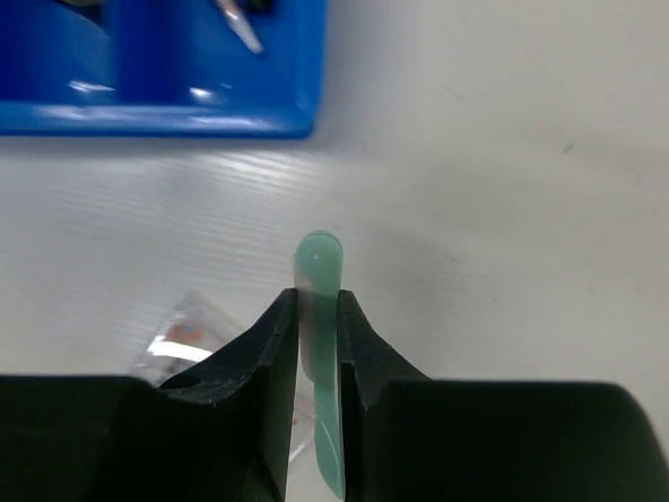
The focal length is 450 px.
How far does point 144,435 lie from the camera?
0.037 m

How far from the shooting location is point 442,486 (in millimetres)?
29

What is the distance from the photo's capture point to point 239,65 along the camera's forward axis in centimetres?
24.4

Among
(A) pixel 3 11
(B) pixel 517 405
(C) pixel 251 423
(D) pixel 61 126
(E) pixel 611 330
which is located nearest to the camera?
(B) pixel 517 405

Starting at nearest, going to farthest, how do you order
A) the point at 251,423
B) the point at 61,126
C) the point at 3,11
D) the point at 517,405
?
the point at 517,405, the point at 251,423, the point at 61,126, the point at 3,11

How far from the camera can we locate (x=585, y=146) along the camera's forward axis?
25.5 cm

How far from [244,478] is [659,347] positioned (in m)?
0.303

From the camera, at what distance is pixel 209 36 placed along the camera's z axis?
0.794 feet

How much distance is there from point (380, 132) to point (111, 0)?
147 mm

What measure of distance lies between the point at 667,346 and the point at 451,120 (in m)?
0.197

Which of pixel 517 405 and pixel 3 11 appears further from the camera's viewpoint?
pixel 3 11

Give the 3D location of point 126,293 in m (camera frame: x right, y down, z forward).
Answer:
(-0.127, 0.026, 0.269)

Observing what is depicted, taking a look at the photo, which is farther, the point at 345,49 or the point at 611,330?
the point at 611,330

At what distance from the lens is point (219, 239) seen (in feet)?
0.865

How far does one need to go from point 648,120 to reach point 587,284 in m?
0.101

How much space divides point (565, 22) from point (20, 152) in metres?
0.322

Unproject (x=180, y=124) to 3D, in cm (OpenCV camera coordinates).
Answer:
(-6.5, -5.3, 18.4)

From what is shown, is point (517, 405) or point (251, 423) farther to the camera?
point (251, 423)

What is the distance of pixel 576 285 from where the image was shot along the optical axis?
0.269 metres

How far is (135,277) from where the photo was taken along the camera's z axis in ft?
0.878

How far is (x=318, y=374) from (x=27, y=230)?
0.708 feet

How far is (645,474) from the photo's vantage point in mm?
30

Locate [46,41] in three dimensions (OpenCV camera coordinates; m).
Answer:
(-0.161, -0.117, 0.243)
